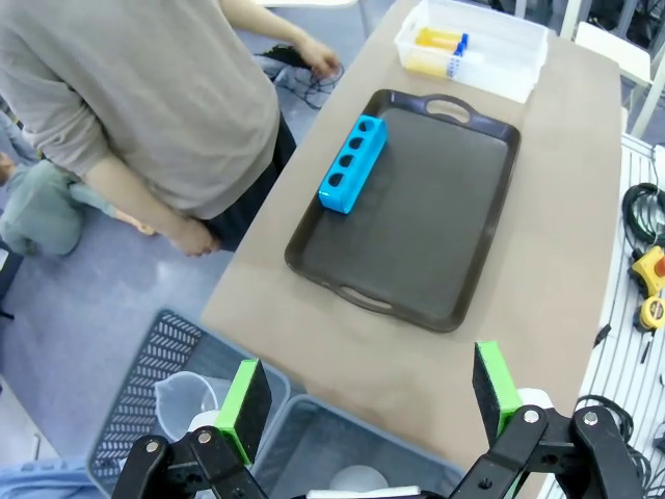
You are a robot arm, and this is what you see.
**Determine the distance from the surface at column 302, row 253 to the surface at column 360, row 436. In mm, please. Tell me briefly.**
I get 295 mm.

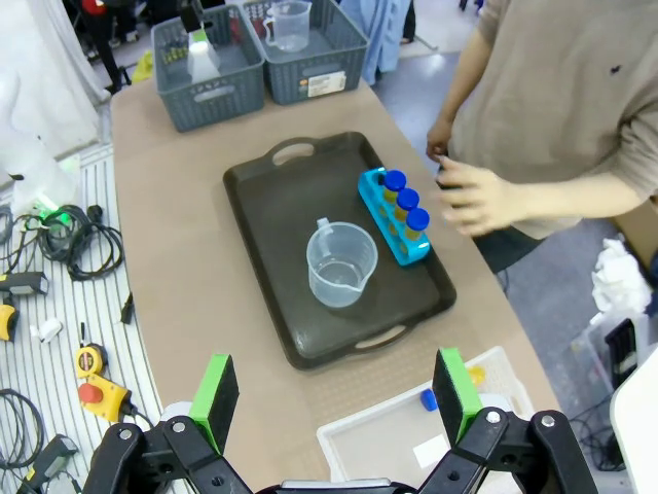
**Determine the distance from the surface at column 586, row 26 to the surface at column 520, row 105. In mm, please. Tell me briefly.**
I get 193 mm.

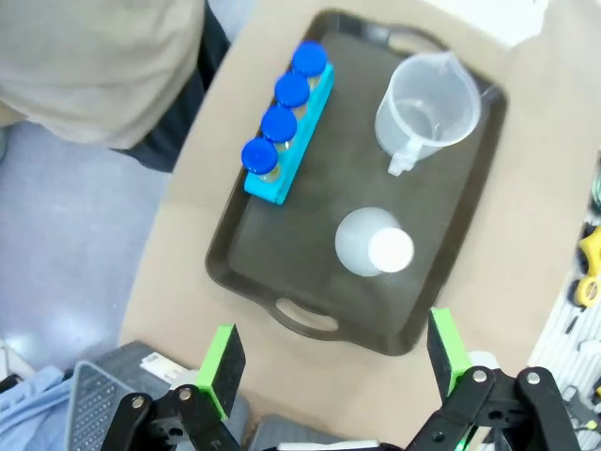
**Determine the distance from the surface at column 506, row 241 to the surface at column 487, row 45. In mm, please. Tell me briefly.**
I get 291 mm.

